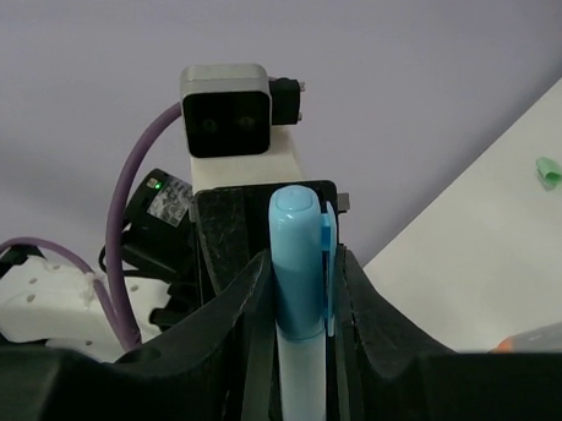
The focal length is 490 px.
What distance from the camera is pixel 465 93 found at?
698 millimetres

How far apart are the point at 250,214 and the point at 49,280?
278mm

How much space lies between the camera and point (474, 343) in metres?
0.47

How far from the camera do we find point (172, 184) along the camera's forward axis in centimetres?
30.1

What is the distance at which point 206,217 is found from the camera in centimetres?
21.2

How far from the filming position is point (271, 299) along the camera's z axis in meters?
0.10

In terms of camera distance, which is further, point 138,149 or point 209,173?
point 138,149

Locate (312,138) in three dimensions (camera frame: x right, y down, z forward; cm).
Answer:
(4.7, -10.4, 69.8)

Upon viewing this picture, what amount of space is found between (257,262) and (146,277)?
0.26m

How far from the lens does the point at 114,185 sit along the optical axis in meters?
0.66

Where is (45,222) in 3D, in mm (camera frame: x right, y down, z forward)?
(-310, 15, 668)

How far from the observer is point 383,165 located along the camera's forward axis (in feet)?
2.38

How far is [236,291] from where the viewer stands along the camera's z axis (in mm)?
110

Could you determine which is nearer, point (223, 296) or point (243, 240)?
point (223, 296)

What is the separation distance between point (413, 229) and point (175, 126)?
35.6 cm

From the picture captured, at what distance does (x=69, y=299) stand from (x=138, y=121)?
0.975 feet

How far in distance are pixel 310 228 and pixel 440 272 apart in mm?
491

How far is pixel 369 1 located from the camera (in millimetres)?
636

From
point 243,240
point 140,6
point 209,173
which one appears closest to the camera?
point 243,240

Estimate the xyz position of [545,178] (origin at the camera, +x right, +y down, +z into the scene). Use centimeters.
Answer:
(30.6, -3.7, 53.4)

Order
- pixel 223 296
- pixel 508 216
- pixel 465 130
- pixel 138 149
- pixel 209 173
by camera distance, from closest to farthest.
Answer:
pixel 223 296 < pixel 209 173 < pixel 138 149 < pixel 508 216 < pixel 465 130

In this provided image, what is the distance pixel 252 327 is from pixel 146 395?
5.7cm
